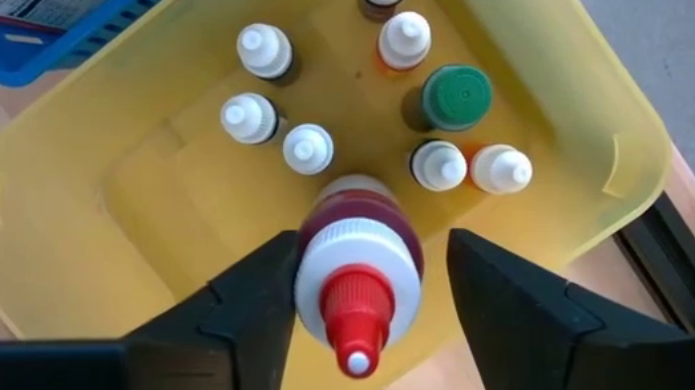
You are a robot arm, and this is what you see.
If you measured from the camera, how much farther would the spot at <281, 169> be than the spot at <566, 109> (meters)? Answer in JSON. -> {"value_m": 0.039}
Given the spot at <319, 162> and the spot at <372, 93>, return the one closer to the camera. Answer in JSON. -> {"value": "spot at <319, 162>"}
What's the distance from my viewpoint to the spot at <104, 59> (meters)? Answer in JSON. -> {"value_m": 0.117}
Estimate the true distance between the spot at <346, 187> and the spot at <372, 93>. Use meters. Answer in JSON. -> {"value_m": 0.056}
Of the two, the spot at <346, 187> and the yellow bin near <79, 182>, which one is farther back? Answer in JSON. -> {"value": "yellow bin near <79, 182>"}
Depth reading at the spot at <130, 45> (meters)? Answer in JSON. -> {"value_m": 0.120}
